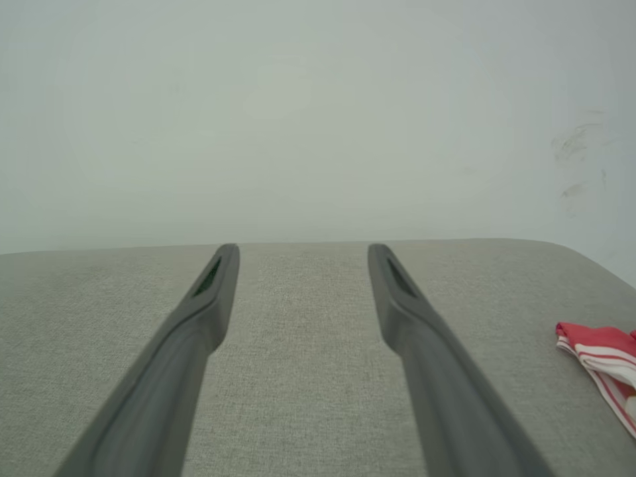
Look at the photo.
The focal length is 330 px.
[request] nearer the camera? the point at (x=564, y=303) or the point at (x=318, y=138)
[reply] point at (x=564, y=303)
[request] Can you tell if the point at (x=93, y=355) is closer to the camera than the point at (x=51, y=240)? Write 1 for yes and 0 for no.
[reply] 1
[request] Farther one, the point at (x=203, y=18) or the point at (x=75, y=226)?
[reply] point at (x=75, y=226)
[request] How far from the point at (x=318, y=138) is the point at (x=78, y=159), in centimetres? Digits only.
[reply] 51.9
